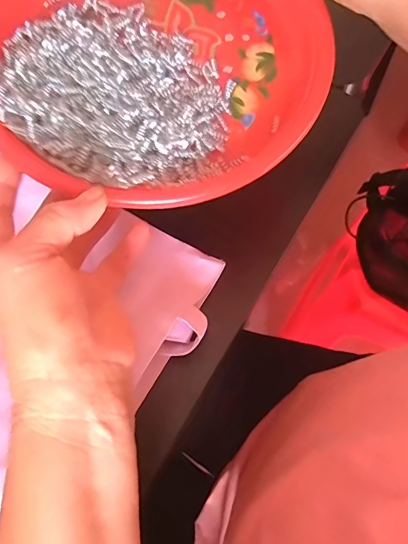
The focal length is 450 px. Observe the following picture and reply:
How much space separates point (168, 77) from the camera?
0.307 m

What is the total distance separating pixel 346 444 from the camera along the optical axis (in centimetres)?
27.4

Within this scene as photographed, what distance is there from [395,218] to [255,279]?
0.235 m

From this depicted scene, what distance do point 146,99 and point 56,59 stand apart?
71 millimetres

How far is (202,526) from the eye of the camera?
1.406 feet

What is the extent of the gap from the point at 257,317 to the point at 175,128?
2.845ft

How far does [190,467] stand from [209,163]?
1.237ft

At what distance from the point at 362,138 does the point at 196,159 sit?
1.136 meters

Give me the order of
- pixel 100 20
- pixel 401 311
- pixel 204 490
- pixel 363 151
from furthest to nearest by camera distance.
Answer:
pixel 363 151, pixel 401 311, pixel 204 490, pixel 100 20

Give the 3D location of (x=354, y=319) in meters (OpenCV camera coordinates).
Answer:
(0.214, 0.067, 0.652)

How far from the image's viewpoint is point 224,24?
0.330 m

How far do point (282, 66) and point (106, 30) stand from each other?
0.419 ft

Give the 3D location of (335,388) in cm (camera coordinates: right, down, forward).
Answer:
(9.3, 8.2, 32.5)

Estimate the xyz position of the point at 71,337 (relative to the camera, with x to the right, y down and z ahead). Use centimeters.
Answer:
(-6.1, 3.0, 20.8)

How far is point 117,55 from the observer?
1.006ft

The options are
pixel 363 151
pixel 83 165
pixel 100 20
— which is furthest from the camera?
pixel 363 151

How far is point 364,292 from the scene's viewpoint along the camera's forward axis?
639 millimetres

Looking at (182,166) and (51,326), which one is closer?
(51,326)

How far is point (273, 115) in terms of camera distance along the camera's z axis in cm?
30.3

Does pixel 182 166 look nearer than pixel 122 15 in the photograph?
Yes

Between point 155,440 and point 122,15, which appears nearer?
point 122,15

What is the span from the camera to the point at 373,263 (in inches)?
25.31

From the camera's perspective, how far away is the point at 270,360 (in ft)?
1.852
